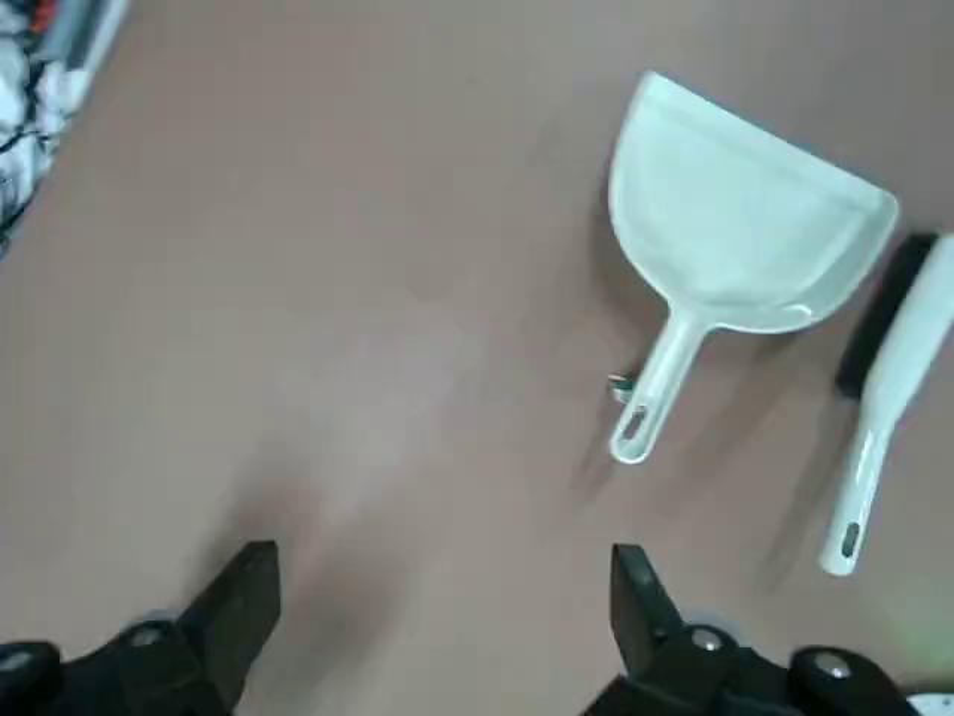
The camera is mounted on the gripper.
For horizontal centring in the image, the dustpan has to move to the left.
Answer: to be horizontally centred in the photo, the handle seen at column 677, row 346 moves left.
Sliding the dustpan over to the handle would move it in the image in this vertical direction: down.
